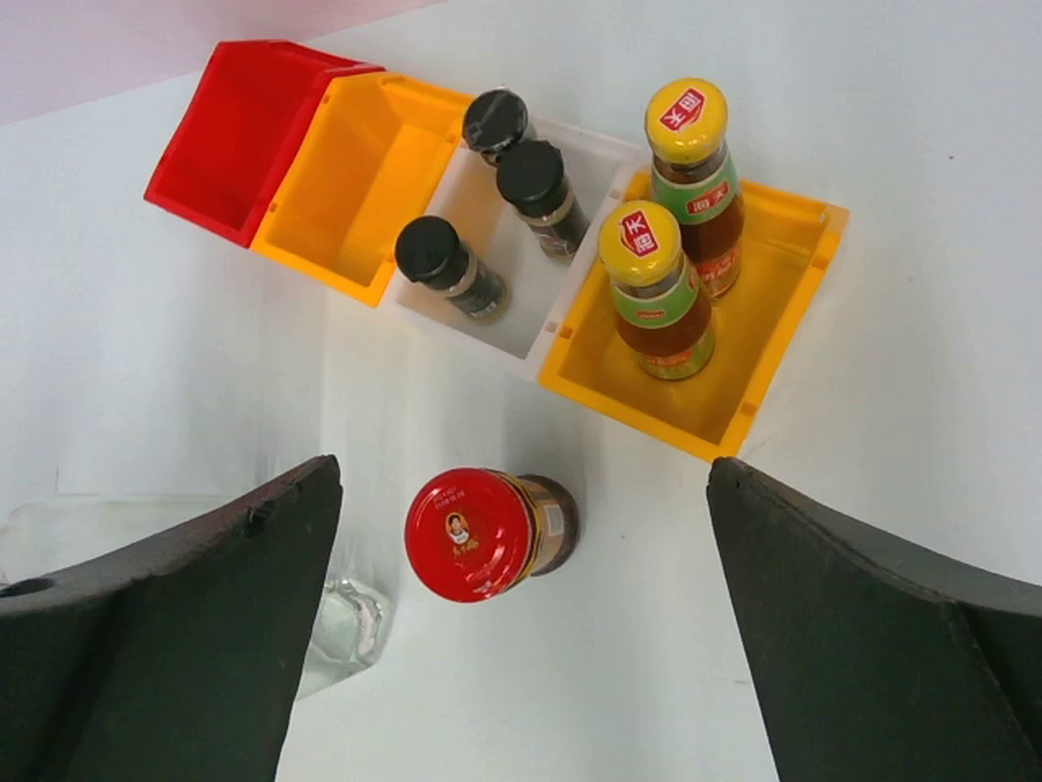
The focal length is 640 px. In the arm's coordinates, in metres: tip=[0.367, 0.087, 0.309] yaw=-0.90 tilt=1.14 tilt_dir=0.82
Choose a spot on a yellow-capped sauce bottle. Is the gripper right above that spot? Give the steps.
Yellow-capped sauce bottle: pixel (696, 186)
Where the gripper would land: (663, 514)
Error right in the image: about 0.041 m
Error up in the image: about 0.136 m
Image right, in the arm's axes = (cos(yaw), sin(yaw)) = (cos(-0.90), sin(-0.90)) = (0.622, -0.783)
Image up, in the arm's axes = (-sin(yaw), cos(yaw)) = (0.783, 0.622)
Move = error right * image right + error up * image up = 0.041 * (0.622, -0.783) + 0.136 * (0.783, 0.622) = (0.132, 0.052) m
Target = tip + move = (0.367, 0.087) + (0.132, 0.052) = (0.499, 0.139) m
Distance to move = sqrt(0.132^2 + 0.052^2) = 0.142 m
Lined up (within 0.02 m)? 0.142 >= 0.02, so no
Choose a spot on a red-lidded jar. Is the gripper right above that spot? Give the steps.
Red-lidded jar: pixel (485, 530)
Where the gripper would land: (663, 514)
Error right in the image: about -0.070 m
Error up in the image: about -0.011 m
Image right, in the arm's axes = (cos(yaw), sin(yaw)) = (cos(-0.90), sin(-0.90)) = (0.622, -0.783)
Image up, in the arm's axes = (-sin(yaw), cos(yaw)) = (0.783, 0.622)
Move = error right * image right + error up * image up = -0.070 * (0.622, -0.783) + (-0.011) * (0.783, 0.622) = (-0.052, 0.048) m
Target = tip + move = (0.367, 0.087) + (-0.052, 0.048) = (0.315, 0.135) m
Distance to move = sqrt((-0.052)^2 + 0.048^2) = 0.071 m
Lined up (within 0.02 m)? 0.071 >= 0.02, so no
